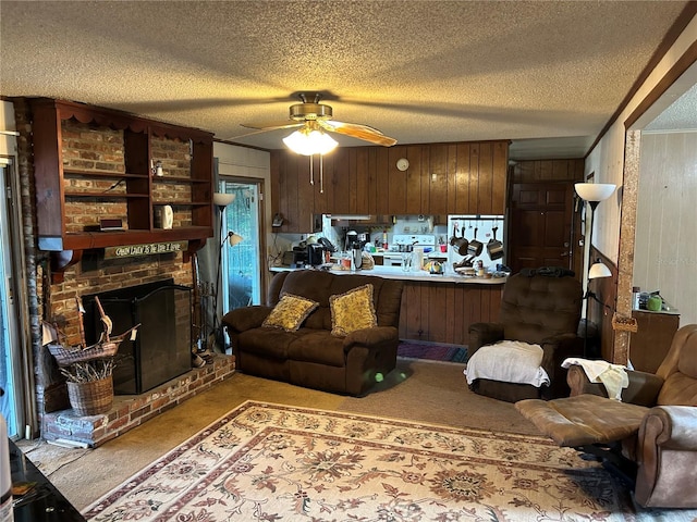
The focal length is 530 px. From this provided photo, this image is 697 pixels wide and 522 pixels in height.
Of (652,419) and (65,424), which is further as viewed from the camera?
(65,424)

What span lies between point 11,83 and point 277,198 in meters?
3.88

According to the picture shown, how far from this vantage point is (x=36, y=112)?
3.48m

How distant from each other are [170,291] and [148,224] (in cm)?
62

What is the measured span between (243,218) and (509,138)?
3180mm

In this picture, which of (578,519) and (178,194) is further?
(178,194)

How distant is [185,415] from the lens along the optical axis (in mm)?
3996

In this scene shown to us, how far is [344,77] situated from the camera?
116 inches

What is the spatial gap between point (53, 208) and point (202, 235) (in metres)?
1.42

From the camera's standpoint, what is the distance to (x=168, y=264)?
4.72 meters

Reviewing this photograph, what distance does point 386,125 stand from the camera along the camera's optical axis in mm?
4660

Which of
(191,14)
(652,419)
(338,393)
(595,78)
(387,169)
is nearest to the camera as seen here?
(191,14)

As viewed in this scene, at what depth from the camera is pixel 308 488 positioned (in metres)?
2.94

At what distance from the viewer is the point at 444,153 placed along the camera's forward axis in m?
6.00

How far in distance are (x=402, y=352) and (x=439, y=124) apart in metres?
2.48

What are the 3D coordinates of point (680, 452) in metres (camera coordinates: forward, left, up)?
(2.51, -1.58, -0.92)

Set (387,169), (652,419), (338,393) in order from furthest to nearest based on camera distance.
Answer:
(387,169) → (338,393) → (652,419)

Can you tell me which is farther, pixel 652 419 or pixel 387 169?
pixel 387 169

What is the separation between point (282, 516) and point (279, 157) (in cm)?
483

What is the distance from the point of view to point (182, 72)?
2836 millimetres

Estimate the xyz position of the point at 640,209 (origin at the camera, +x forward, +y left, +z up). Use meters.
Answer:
(4.94, -2.74, 0.48)

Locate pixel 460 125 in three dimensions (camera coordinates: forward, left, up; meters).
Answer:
(4.73, -1.00, 1.22)

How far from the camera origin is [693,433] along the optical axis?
7.98 feet
